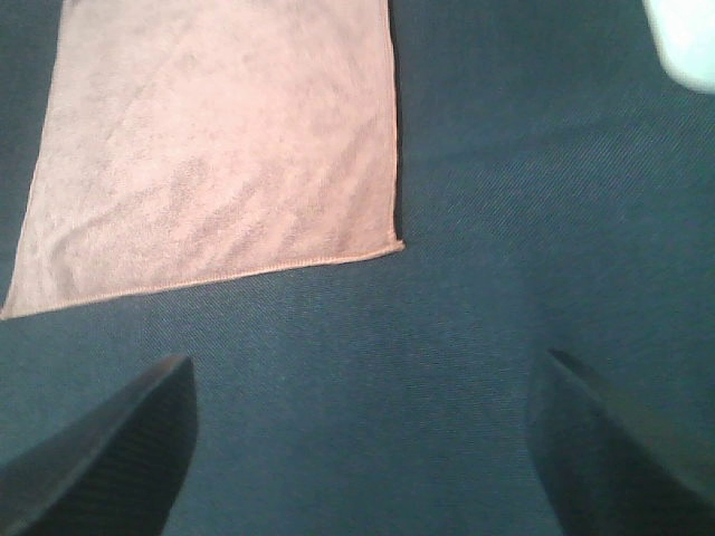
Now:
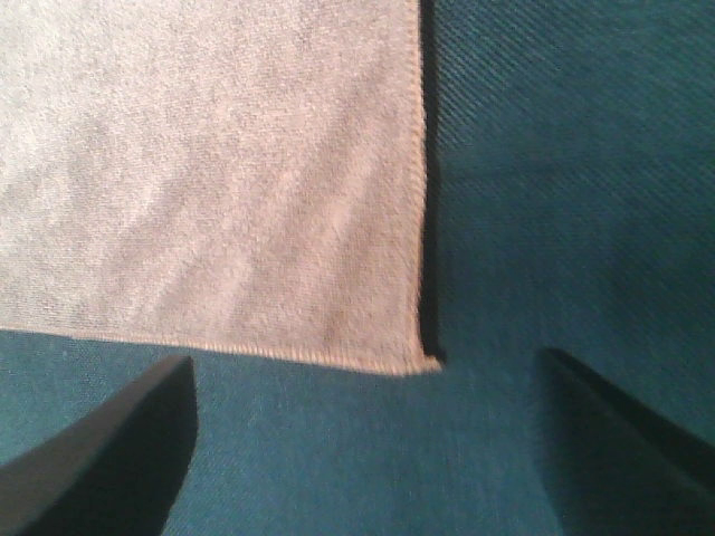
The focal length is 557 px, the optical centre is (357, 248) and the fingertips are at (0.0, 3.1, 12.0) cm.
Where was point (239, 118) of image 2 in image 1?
[296, 147]
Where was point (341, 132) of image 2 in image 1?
[353, 146]
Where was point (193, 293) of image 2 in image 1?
[252, 242]
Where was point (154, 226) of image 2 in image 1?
[231, 208]
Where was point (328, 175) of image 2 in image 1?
[346, 166]
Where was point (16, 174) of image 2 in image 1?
[126, 196]
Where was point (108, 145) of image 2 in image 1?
[205, 171]
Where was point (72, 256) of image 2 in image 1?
[161, 238]
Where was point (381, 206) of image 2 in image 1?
[374, 176]
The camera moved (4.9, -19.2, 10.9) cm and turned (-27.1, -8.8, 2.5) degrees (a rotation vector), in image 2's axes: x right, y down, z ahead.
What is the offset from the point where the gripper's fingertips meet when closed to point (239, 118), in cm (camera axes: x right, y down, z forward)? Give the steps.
Match in image 1: (296, 147)
Lens distortion: small
Corrected for the turn = (296, 147) rotated by (27.1, 8.8, -2.5) degrees = (367, -174)
Disparity in y = -174 - 118 = -292 px
Pixels from centre = -174 - 248 = -422 px
Depth = (focal length * move down - pixels from centre * move ahead) / disparity = (557 * (-19.2) - (-422) * 10.9) / (-292) = (-10694.4 - (-4599.8)) / (-292) = -6094.6 / (-292) = 20.9 cm
Right of the camera = (x - centre x) * depth / focal length = (239 - 357) * 20.9 / 557 = -4.4 cm
Down from the camera = (y - centre y) * depth / focal length = (118 - 248) * 20.9 / 557 = -4.9 cm
From the fingertips = (right, down, depth) - fingertips = (-4.4, -4.9, 20.9) - (0.0, 3.1, 12.0) = (-4.4, -8.0, 8.9) cm
Between the fingers? no
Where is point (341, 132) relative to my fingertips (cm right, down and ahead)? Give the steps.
Match in image 1: (353, 146)
Lens distortion: small
Corrected for the turn = (353, 146) rotated by (27.1, 8.8, -2.5) degrees = (438, -185)
Disparity in y = -185 - 132 = -317 px
Pixels from centre = -185 - 248 = -433 px
Depth = (focal length * move down - pixels from centre * move ahead) / disparity = (557 * (-19.2) - (-433) * 10.9) / (-317) = (-10694.4 - (-4719.7)) / (-317) = -5974.7 / (-317) = 18.8 cm
Right of the camera = (x - centre x) * depth / focal length = (341 - 357) * 18.8 / 557 = -0.5 cm
Down from the camera = (y - centre y) * depth / focal length = (132 - 248) * 18.8 / 557 = -3.9 cm
From the fingertips = (right, down, depth) - fingertips = (-0.5, -3.9, 18.8) - (0.0, 3.1, 12.0) = (-0.5, -7.0, 6.8) cm
Between the fingers? no
